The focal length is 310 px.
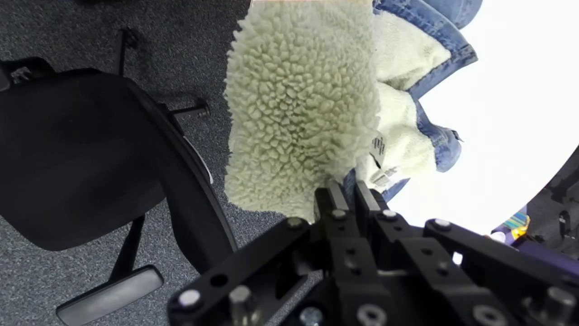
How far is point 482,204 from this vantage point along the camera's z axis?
1.007 meters

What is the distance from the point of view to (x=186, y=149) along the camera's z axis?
1.387 ft

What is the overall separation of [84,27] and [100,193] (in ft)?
2.125

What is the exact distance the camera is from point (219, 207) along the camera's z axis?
1.548 ft

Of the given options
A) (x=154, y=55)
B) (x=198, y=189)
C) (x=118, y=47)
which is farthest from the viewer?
(x=154, y=55)

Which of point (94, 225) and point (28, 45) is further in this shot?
point (28, 45)

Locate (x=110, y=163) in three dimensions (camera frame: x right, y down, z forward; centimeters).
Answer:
(-49.1, 0.3, 87.1)

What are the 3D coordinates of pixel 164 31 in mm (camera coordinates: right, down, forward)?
(-464, -508, 1195)

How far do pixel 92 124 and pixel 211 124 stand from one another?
595mm

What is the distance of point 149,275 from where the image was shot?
0.765 metres

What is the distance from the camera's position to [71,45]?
3.685ft

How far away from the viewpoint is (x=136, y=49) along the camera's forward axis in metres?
1.189

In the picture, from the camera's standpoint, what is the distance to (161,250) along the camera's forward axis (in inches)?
60.95

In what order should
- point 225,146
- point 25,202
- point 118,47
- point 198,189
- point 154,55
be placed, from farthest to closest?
point 225,146 → point 154,55 → point 118,47 → point 25,202 → point 198,189

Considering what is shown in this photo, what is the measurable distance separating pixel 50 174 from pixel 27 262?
83.7 centimetres

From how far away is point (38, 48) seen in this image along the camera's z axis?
1.099 m

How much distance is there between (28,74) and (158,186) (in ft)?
1.427

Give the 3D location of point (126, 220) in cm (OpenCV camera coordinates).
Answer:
(-48.6, 17.8, 95.4)

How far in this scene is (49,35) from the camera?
1.094 meters

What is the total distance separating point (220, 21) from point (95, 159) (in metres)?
0.725

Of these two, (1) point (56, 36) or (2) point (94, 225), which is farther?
(1) point (56, 36)

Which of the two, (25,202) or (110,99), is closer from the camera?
(110,99)

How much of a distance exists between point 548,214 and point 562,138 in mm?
2061
